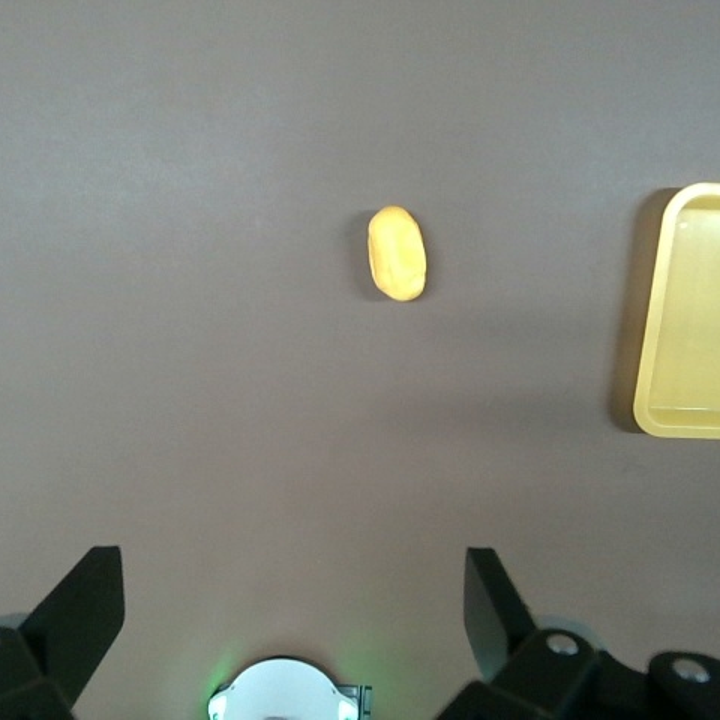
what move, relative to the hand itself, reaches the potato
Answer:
7 cm right, then 13 cm up, then 39 cm forward
